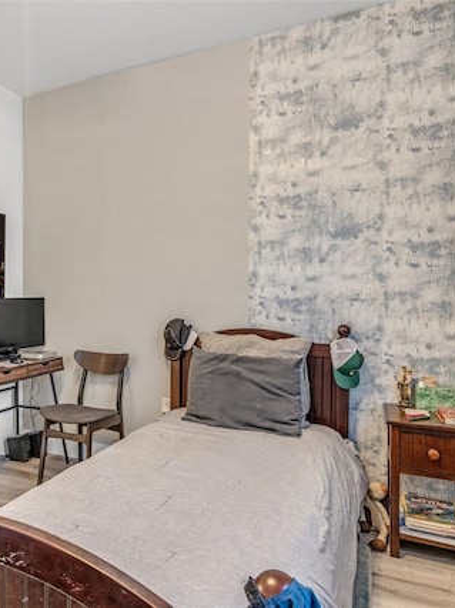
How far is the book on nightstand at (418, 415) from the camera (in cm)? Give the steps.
Edges: (403, 414), (431, 415)
Actual size ~ 14.1 cm
Size in pixels = sqrt((431 - 403)**2 + (415 - 414)**2) = 28 px
Focal length ~ 460 px
Distance = focal length * actual size / size in pixels = 460 * 14.1 / 28 = 231.6 cm
